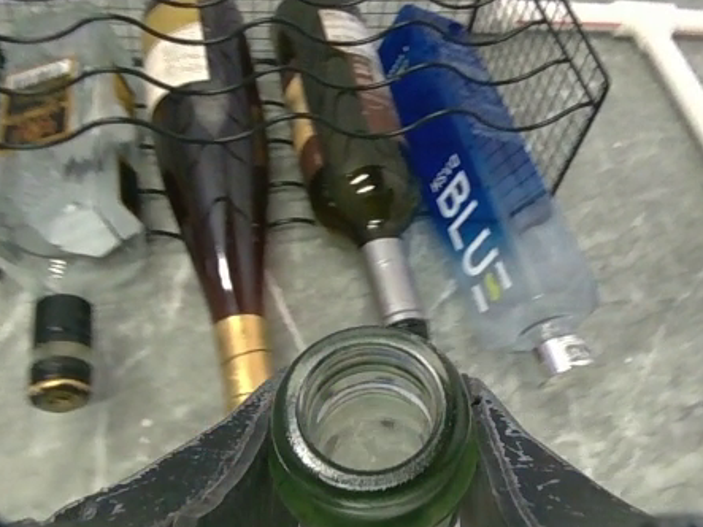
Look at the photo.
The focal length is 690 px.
Sweeping your gaze from the left side of the picture, which of the wine bottle @ (x=208, y=108) or the blue bottle @ (x=518, y=264) would you notice earlier? Format: JSON
Answer:
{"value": "the wine bottle"}
When the wine bottle @ (x=208, y=108) and the blue bottle @ (x=518, y=264) are slid together sideways, which edge of the wine bottle @ (x=208, y=108) makes contact, left or right? Format: JSON
Answer:
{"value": "right"}
